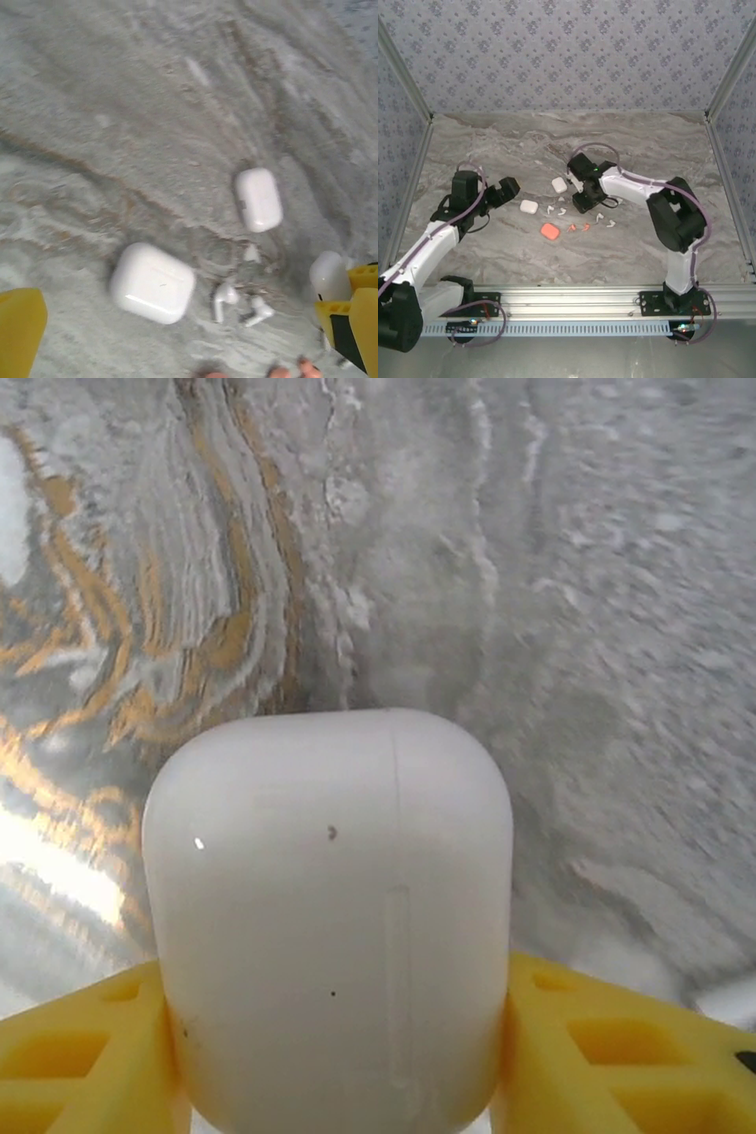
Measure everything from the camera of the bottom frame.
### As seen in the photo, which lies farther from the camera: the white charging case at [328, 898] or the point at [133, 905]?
the point at [133, 905]

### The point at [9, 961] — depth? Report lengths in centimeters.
9.9 cm

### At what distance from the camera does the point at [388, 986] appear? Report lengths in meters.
0.069 m

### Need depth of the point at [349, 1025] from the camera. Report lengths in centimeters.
7.0 cm

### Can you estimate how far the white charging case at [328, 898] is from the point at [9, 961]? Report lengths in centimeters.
6.9 cm

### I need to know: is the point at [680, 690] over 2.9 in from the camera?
yes

